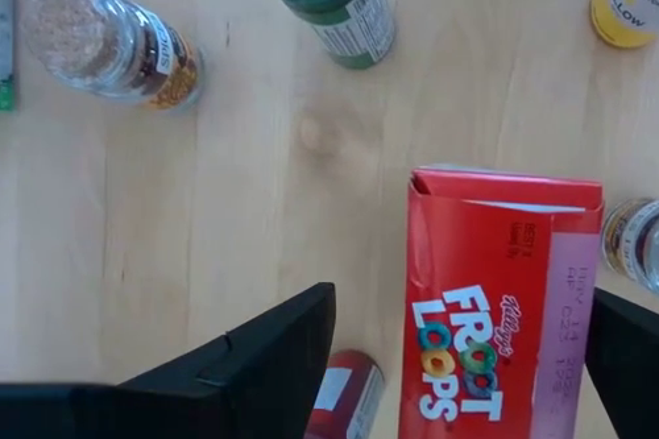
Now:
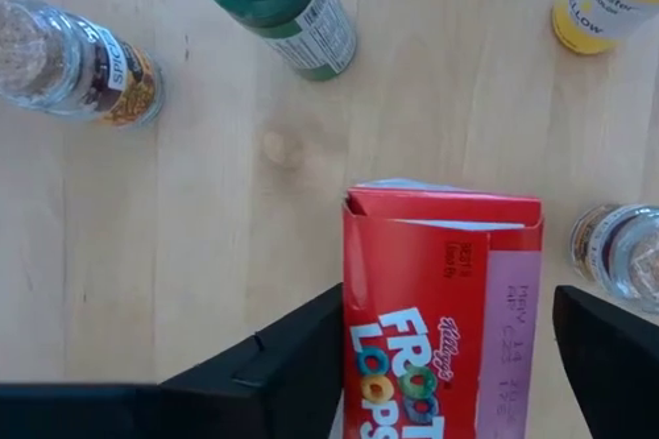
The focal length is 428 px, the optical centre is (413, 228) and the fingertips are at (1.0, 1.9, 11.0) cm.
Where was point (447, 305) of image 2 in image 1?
[509, 283]
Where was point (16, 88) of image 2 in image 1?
[73, 70]
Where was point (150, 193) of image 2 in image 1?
[189, 176]
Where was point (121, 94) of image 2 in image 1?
[167, 78]
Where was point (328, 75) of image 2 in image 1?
[367, 64]
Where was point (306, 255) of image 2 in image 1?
[338, 240]
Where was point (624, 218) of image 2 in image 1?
out of view
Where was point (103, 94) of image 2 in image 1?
[151, 77]
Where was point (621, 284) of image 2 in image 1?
[656, 276]
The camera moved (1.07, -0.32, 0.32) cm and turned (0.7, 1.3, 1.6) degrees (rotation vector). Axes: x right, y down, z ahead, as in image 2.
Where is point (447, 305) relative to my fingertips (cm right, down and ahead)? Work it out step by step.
In image 1: (509, 283)
Lens distortion: small
Without the rotation = (509, 283) rotated by (-0.7, -1.3, -1.6) degrees = (501, 285)
Disparity in x = 501 − 447 = 54 px
Pixels from centre = 501 − 413 = 88 px
Depth = (focal length × move right − pixels from centre × move ahead) / disparity = (428 × 1.07 − 88 × 0.32) / 54 = (457.96 − 28.16) / 54 = 429.8 / 54 = 8.0 cm
Right of the camera = (x − centre x) × depth / focal length = (447 − 413) × 8.0 / 428 = 0.6 cm
Down from the camera = (y − centre y) × depth / focal length = (305 − 228) × 8.0 / 428 = 1.4 cm
From the fingertips = (right, down, depth) − fingertips = (0.6, 1.4, 8.0) − (1.0, 1.9, 11.0) = (-0.4, -0.5, -3.0) cm
Would closing now pinch that exact spot? maybe
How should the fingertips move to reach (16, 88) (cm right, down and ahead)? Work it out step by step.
In image 1: (73, 70)
Lens distortion: small
Without the rotation = (73, 70) rotated by (-0.7, -1.3, -1.6) degrees = (54, 83)
Disparity in x = 54 − 16 = 38 px
Pixels from centre = 54 − 413 = -359 px
Depth = (focal length × move right − pixels from centre × move ahead) / disparity = (428 × 1.07 − (-359) × 0.32) / 38 = (457.96 − (-114.88)) / 38 = 572.84 / 38 = 15.1 cm
Right of the camera ≈ -14.2 cm
Down from the camera ≈ -5.0 cm
From the fingertips = (right, down, depth) − fingertips = (-14.2, -5.0, 15.1) − (1.0, 1.9, 11.0) = (-15.2, -6.9, 4.1) cm
Would closing now pinch that exact spot? no
